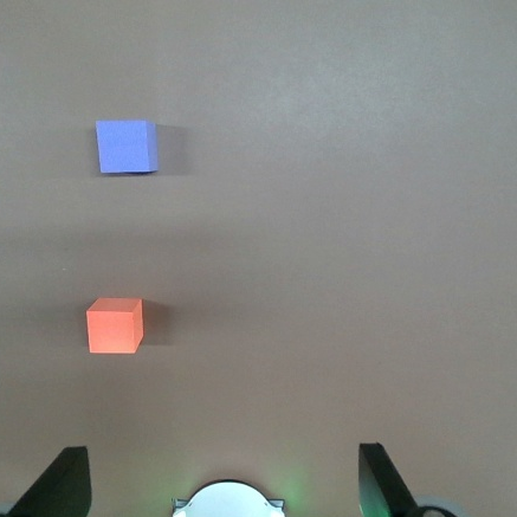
[request] Zoomed in at the bottom of this image and scrolling up, which of the blue block at (x=127, y=142) or the orange block at (x=114, y=318) comes into view first?
[reply] the orange block
[request] Moving the orange block at (x=114, y=318) which way, left or right, would make it less off-centre in the picture?
[reply] right
[request] If only the left half of the picture were blacked out, would the orange block at (x=114, y=318) be mostly blacked out too?
[reply] yes
